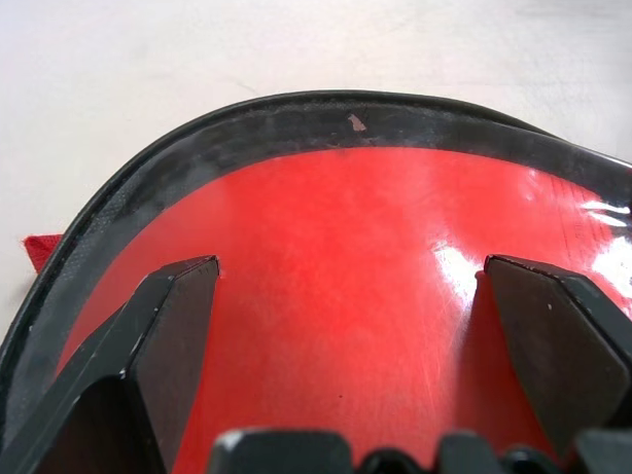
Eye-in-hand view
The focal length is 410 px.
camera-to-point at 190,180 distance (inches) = 5.1
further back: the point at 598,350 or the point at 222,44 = point at 222,44
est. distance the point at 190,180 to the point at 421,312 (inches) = 3.2
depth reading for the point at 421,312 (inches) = 4.0
